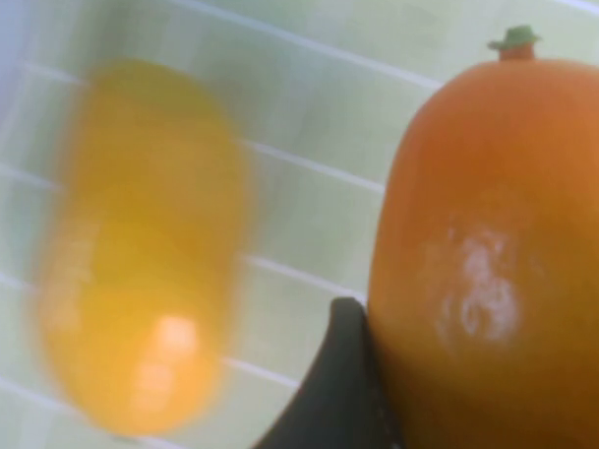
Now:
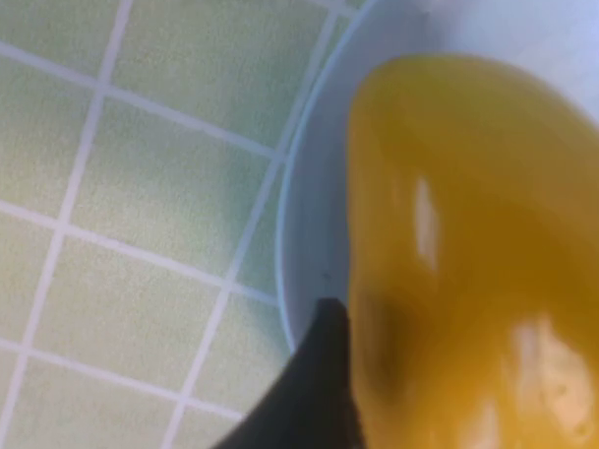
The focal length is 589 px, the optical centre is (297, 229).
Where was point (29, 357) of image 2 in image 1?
out of view
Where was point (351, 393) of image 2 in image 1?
on the gripper
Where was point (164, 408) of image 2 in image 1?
out of view
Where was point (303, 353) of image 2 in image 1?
on the gripper
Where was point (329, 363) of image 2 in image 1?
on the gripper
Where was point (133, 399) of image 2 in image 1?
out of view
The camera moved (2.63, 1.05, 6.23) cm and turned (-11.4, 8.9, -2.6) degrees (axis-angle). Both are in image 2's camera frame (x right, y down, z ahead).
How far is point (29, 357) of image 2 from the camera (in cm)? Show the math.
In image 1: out of view, so can't triangulate
Estimated depth ≈ 17.3 cm
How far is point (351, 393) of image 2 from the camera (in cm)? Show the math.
In image 1: it moves with the camera, so can't triangulate
Estimated depth ≈ 8.2 cm
